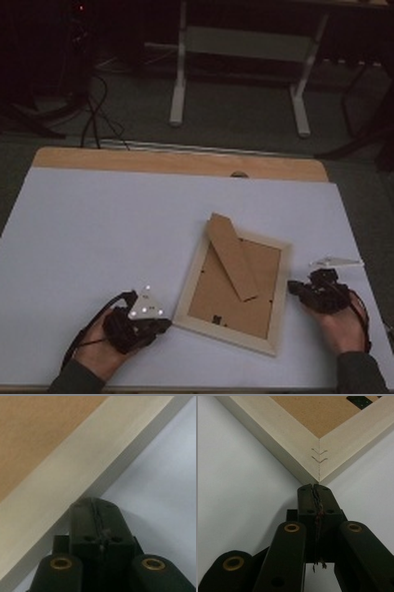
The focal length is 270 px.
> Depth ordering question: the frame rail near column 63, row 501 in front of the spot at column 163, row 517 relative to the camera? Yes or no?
yes
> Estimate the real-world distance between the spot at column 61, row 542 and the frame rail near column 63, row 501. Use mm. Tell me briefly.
They're about 33 mm apart.
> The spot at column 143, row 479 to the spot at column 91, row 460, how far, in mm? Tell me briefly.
The distance is about 35 mm.
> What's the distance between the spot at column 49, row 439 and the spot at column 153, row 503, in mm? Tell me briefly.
74 mm
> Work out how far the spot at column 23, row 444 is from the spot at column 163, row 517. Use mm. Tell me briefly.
95 mm
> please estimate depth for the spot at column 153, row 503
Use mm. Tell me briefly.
It's roughly 152 mm from the lens.
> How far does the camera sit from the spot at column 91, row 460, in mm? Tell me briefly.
135 mm from the camera.
